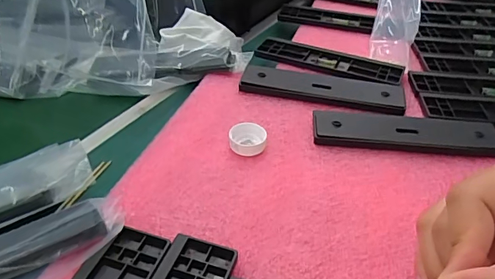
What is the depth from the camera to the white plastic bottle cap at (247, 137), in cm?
35.8
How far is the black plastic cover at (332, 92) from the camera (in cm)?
42.3
